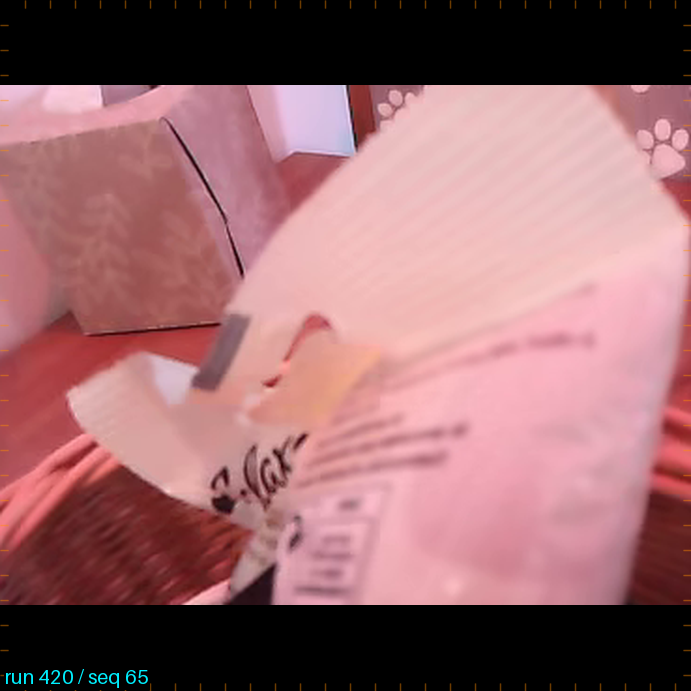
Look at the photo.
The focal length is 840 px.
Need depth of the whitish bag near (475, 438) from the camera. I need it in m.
About 0.075 meters
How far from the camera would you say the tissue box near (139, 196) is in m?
About 0.422 meters
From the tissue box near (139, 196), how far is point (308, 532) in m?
About 0.365 meters
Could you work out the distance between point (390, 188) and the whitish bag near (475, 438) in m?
About 0.026 meters
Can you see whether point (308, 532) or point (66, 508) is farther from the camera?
Point (66, 508)
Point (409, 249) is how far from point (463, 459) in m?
About 0.021 meters
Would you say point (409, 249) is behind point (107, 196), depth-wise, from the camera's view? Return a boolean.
False
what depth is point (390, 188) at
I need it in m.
About 0.082 meters
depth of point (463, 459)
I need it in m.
About 0.075 meters
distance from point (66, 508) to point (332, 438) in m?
About 0.139 meters
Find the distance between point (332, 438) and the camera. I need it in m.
About 0.086 meters
